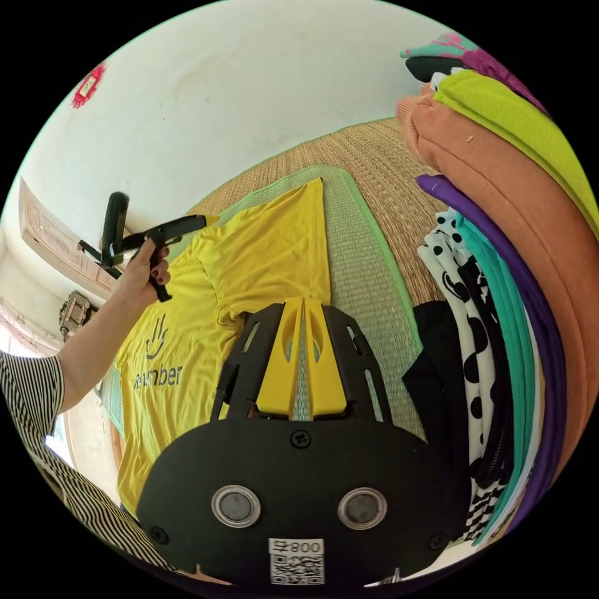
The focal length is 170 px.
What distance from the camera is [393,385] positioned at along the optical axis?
5.18 inches

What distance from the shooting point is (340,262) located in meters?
0.204

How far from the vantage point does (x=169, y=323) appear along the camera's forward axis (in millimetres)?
324

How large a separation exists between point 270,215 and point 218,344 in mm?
238

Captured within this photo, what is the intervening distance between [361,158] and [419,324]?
1.192 ft

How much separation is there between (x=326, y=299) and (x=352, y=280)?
0.120 feet

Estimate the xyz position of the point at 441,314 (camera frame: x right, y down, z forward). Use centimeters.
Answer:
(12.1, 0.9, 12.4)

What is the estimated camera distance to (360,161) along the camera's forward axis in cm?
28.2

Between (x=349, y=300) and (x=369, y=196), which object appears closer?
(x=349, y=300)

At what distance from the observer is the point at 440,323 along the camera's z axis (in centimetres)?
12.1

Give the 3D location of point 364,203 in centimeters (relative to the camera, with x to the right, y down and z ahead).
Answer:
(9.3, -15.1, 23.1)

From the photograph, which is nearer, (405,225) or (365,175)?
(405,225)

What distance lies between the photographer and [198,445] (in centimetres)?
3.8

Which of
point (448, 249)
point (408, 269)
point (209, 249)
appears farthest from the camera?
point (209, 249)

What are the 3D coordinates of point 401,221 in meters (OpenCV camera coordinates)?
(0.128, -0.107, 0.192)

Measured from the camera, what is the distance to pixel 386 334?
15.2 centimetres

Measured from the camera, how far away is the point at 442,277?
0.413 ft

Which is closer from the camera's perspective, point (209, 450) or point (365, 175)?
point (209, 450)

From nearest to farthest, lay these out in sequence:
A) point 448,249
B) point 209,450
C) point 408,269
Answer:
point 209,450 → point 448,249 → point 408,269

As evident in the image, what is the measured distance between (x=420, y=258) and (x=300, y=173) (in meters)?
0.344

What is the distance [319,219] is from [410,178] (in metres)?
0.177

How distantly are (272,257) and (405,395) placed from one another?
9.29 inches

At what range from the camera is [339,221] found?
231 millimetres
